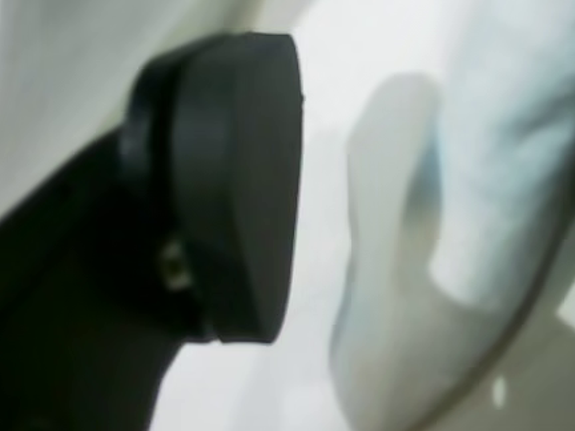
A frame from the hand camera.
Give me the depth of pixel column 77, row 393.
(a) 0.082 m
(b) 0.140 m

a

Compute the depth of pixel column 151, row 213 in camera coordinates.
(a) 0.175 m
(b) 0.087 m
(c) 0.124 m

b

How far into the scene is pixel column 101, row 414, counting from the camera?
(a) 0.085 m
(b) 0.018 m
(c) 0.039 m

a

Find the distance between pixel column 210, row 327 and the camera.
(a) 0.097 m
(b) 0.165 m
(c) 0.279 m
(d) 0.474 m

a

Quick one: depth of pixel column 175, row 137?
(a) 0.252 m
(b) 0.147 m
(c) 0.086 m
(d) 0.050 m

c

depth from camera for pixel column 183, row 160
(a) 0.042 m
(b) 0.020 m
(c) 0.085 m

c

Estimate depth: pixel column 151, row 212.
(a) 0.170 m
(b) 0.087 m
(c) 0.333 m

b

